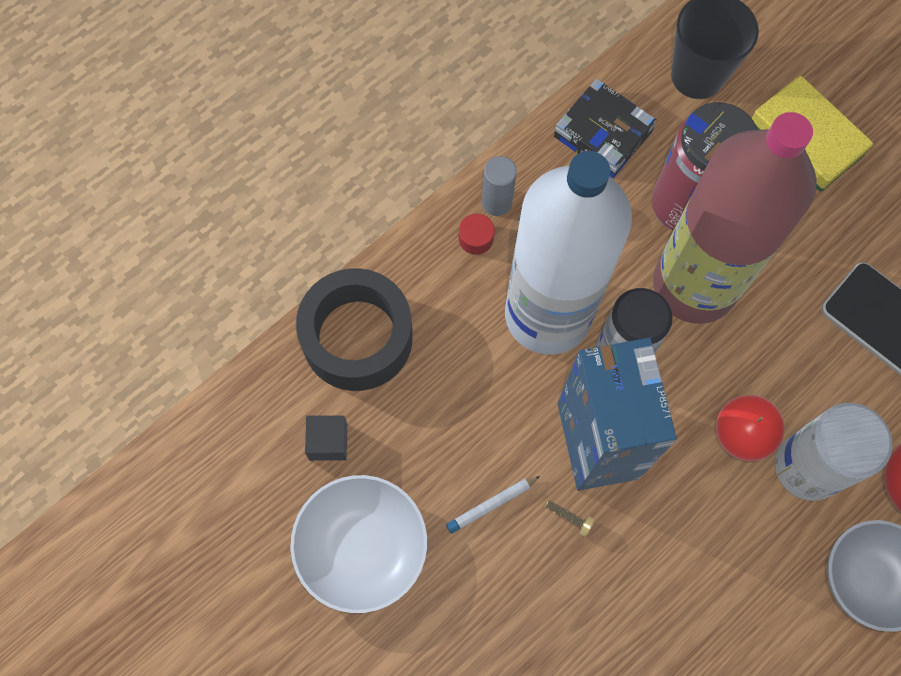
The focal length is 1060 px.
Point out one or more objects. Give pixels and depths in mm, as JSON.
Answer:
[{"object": "sponge", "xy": [829, 125], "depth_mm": 1106}, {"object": "box", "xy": [604, 126], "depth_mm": 1102}]

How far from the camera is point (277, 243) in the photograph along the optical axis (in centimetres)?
190.4

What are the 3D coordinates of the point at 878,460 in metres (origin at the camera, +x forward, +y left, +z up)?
(0.899, -0.362, -0.104)

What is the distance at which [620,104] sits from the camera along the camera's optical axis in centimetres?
111.0

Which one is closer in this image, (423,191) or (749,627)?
(749,627)

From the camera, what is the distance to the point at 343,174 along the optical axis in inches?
76.69

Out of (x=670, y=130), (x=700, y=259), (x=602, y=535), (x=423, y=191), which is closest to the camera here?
(x=700, y=259)

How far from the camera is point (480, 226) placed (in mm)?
1071

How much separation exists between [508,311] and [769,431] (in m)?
0.267

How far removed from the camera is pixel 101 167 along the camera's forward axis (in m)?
1.948

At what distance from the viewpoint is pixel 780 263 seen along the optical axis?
1086mm

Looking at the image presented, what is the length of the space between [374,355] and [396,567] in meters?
0.198

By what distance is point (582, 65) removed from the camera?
202.4cm

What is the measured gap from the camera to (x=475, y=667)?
96.0cm

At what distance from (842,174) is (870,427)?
0.327m

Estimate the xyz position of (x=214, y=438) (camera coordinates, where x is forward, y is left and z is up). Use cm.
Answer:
(102.4, 22.7, -9.7)

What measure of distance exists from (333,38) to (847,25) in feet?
3.647

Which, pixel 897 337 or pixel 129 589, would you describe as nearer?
pixel 129 589
